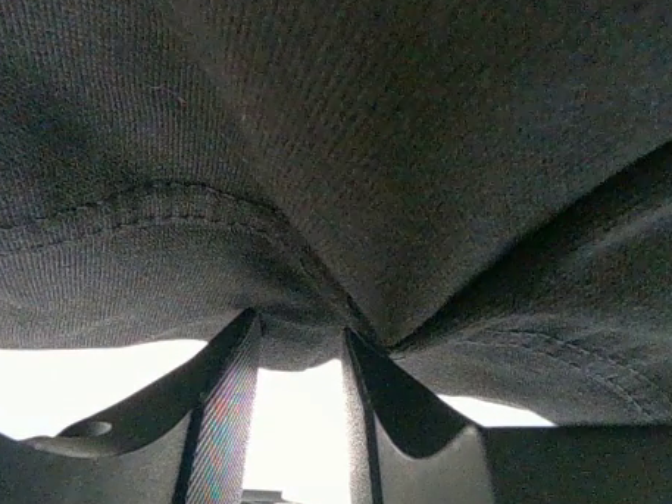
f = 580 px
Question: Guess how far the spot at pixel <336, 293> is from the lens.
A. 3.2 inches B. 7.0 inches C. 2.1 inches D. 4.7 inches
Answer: D

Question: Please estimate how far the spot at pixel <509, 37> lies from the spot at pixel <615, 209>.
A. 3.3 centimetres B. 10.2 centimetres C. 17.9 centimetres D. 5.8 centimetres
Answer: A

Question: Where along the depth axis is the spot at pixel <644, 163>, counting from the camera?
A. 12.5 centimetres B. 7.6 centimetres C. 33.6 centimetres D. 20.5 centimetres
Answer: B

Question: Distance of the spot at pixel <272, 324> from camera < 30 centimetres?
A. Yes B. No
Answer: A

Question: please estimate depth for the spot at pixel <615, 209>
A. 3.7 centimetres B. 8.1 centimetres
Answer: B

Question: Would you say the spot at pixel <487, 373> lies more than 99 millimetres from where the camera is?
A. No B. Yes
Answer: B

